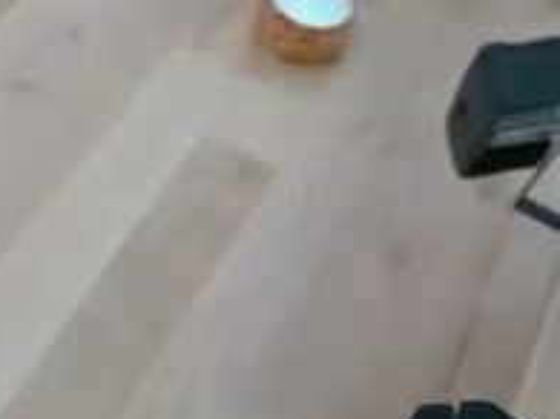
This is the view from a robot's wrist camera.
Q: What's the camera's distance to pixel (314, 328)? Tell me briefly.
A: 50.4 cm or so.
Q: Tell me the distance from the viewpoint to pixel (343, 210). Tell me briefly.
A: About 55.0 cm.
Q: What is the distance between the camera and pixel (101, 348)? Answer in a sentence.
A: I'd say 47.5 cm.
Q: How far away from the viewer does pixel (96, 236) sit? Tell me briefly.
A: Around 50.9 cm.
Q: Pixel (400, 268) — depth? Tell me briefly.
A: Looks like 53.6 cm.
